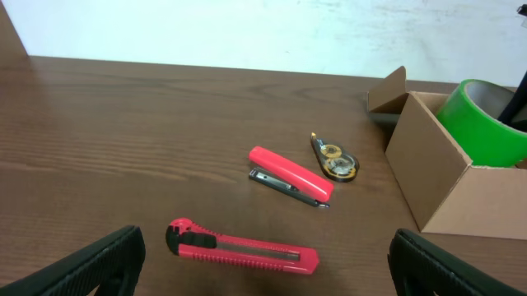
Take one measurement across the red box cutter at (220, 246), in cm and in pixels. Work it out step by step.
True size ≈ 14.0 cm
Edge pixels: (167, 233), (314, 269)
Size in pixels = √((314 - 167)² + (269 - 233)²) = 151 px
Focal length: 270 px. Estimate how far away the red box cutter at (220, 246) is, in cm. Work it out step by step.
Distance = focal length · true size / size in pixels = 270 · 14.0 / 151 = 25.0 cm
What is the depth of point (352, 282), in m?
0.238
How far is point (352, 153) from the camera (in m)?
0.383
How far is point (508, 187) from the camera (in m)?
0.236
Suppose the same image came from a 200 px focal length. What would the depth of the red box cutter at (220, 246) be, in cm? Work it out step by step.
Distance = focal length · true size / size in pixels = 200 · 14.0 / 151 = 18.5 cm
